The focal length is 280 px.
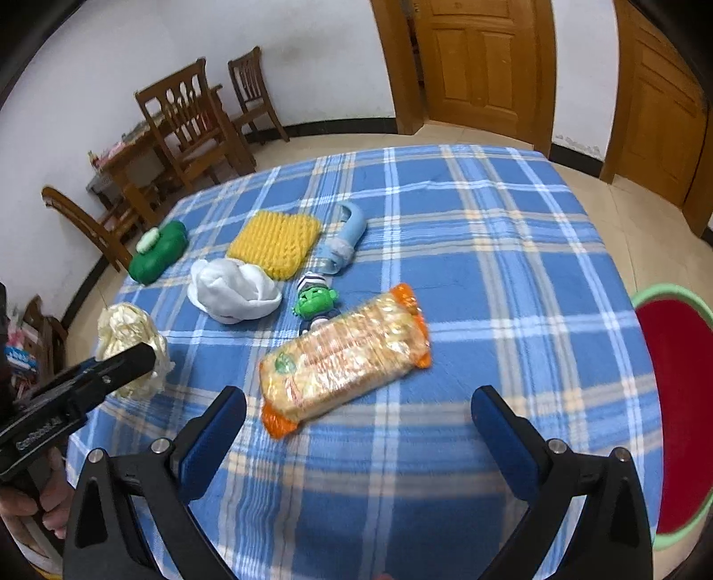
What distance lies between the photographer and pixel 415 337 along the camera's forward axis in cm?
14.0

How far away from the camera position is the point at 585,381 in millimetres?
112

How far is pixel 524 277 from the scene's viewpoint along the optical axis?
0.16m

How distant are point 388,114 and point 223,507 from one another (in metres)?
1.98

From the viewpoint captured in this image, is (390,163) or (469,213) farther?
(390,163)

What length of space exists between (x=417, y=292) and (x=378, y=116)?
187.6 centimetres

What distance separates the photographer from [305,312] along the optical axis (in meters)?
0.16

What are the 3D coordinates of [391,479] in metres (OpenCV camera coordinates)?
(0.017, 0.083, 0.115)

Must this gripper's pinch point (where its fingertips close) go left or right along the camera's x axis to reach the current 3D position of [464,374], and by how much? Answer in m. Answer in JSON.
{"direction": "right", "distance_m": 0.056}

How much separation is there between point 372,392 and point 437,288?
0.08 m

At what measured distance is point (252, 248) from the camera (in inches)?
8.47

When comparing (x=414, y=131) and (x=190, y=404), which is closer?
(x=190, y=404)

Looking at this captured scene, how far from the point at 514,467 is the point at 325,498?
0.311ft

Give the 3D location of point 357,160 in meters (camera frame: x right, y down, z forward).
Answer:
(0.000, -0.177, 0.292)

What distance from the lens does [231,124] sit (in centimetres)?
121.1

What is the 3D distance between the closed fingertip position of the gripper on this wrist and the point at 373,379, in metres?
0.008

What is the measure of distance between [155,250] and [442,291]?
31.2 cm

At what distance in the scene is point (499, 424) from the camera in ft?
0.27

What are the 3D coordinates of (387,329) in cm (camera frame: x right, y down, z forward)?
(1.5, 1.0, 14.2)

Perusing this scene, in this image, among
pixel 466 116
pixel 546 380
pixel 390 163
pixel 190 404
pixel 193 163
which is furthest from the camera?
pixel 466 116

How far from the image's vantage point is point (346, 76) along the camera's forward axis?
131.0 centimetres

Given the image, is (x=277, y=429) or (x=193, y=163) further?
(x=193, y=163)

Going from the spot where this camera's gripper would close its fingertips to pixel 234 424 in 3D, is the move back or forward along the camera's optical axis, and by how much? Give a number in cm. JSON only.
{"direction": "back", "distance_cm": 3.5}

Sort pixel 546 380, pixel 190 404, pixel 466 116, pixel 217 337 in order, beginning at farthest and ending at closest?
pixel 466 116 → pixel 217 337 → pixel 190 404 → pixel 546 380

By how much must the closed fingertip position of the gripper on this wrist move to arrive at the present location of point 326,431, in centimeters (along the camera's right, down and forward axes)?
(-1.8, 2.8, 0.7)

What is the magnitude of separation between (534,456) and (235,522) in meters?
0.16

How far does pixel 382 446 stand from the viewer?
12.6cm
